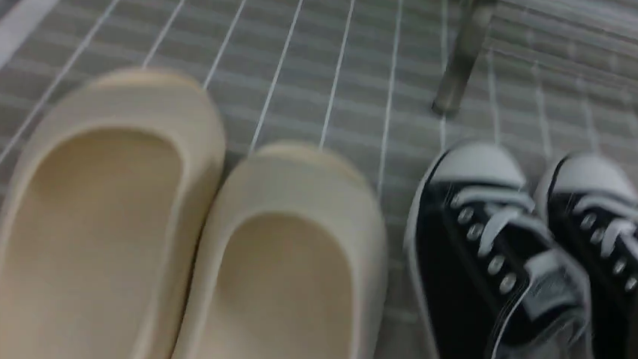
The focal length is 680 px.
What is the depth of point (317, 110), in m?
0.530
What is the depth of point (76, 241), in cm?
36.7
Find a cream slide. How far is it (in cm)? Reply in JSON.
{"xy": [287, 294], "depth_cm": 37.6}
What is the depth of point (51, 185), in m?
0.376
